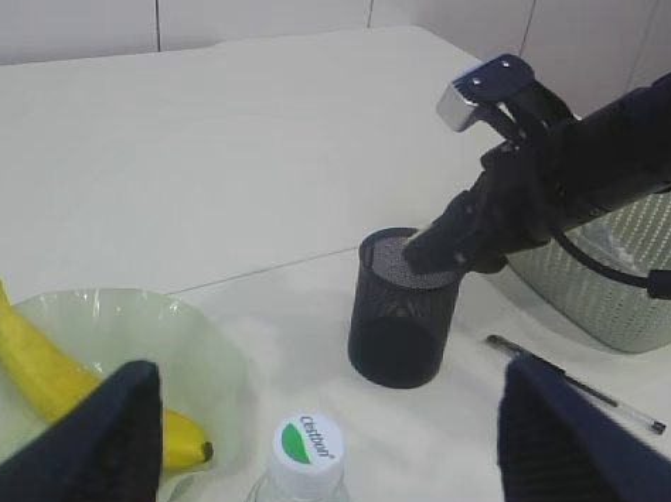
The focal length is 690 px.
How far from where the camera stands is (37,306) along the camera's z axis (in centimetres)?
52.6

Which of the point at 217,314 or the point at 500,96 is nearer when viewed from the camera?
the point at 500,96

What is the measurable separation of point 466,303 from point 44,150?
20.41 inches

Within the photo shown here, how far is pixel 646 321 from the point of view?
59.6 cm

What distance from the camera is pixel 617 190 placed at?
42.7 centimetres

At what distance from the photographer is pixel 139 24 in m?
1.063

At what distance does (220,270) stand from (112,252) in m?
0.107

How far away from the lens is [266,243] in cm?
71.0

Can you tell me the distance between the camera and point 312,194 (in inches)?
31.31

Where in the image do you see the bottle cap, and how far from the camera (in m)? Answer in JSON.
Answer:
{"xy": [306, 453], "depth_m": 0.291}

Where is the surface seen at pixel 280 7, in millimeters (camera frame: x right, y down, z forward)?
(-92, -410, 1158)

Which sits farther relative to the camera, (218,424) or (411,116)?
(411,116)

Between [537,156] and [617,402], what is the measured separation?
24.4 centimetres

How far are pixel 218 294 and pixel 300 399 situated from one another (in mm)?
143

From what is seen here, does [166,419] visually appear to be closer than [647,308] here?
Yes

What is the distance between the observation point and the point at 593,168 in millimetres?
427

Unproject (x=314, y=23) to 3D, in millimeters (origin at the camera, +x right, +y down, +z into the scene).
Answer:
(-36, -399, 1206)

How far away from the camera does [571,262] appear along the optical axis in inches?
24.51
